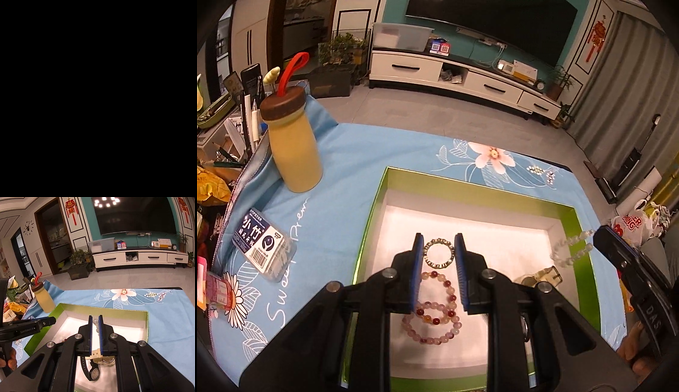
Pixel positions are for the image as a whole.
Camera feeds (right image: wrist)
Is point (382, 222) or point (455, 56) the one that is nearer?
point (382, 222)

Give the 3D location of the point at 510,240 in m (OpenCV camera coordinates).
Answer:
(0.107, 0.074, 0.253)

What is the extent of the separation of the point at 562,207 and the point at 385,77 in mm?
1632

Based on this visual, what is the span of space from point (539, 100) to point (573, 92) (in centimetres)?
80.9

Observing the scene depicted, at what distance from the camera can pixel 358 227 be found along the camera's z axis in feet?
0.70

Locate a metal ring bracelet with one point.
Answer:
[438,253]

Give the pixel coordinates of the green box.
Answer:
(377, 211)

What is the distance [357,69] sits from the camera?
4.238ft

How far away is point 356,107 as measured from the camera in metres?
1.20

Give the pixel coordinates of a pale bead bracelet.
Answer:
(570, 245)

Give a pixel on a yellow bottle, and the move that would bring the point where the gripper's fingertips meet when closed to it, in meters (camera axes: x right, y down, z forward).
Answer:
(296,151), offset (-0.175, -0.084, 0.047)

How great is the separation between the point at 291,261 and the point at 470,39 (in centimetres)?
203.9

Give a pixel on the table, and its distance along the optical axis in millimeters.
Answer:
[366,157], 289 millimeters

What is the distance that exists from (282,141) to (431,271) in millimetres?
237

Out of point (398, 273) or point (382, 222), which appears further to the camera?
point (382, 222)

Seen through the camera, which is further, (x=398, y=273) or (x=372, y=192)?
(x=372, y=192)

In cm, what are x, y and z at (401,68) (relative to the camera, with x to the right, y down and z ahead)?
(-30.4, -103.0, 129.3)

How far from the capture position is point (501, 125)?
1.53 m

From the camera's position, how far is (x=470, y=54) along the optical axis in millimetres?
1487

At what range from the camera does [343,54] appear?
1155 mm

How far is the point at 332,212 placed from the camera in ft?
0.71

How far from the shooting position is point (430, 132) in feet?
3.90
